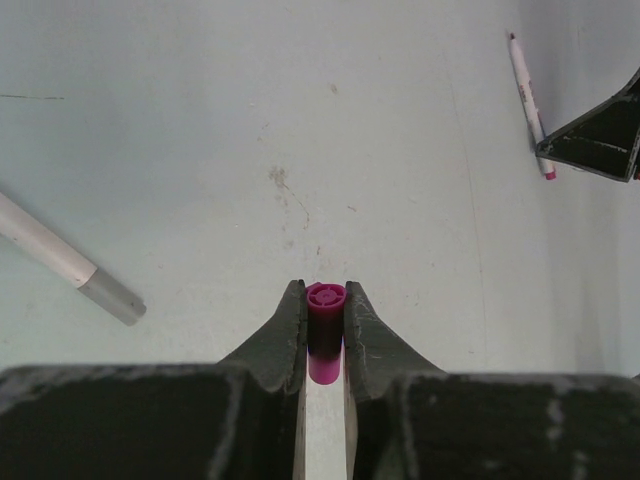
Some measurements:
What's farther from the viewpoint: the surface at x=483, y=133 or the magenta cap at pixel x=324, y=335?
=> the surface at x=483, y=133
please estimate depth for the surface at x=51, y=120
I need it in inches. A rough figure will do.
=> 8 inches
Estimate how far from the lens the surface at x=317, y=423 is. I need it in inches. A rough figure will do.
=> 11 inches
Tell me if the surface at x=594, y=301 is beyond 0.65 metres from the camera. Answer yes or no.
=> no
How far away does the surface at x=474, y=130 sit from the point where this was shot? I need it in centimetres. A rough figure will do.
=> 34 centimetres
